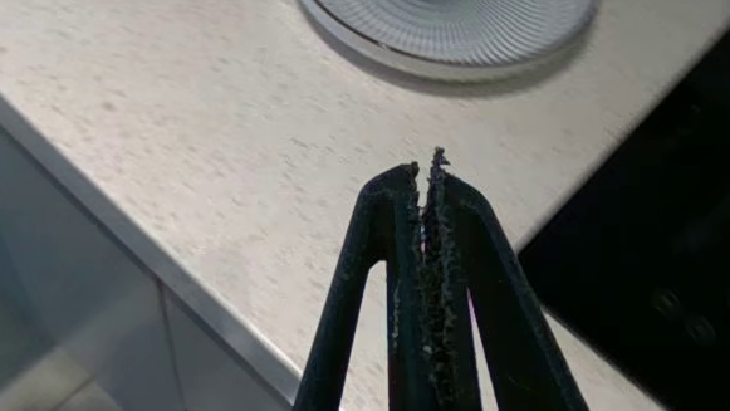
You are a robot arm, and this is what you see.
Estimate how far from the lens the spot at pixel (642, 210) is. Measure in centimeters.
41.4 cm
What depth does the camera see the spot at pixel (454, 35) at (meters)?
0.452 m
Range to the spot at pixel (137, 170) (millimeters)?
390 mm
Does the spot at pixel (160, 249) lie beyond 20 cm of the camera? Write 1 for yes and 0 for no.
1
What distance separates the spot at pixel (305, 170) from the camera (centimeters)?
40.4 cm
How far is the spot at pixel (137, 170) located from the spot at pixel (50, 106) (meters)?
0.059 m
